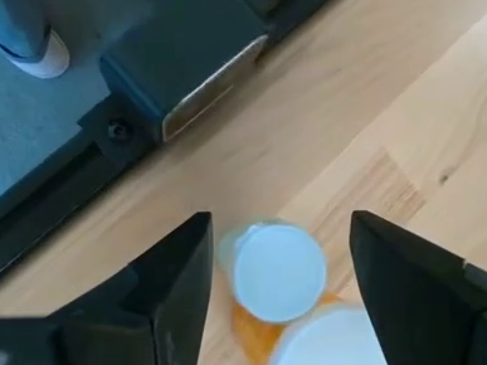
alignment move for the orange bottle at pixel (x=324, y=355)? Answer in inches. Reply in plain English.
That's 0.4 inches right and 1.2 inches down.
Could you estimate how far the orange bottle at pixel (x=324, y=355) is from the camera? Answer in inches. Reply in plain English.
It's 4.3 inches away.
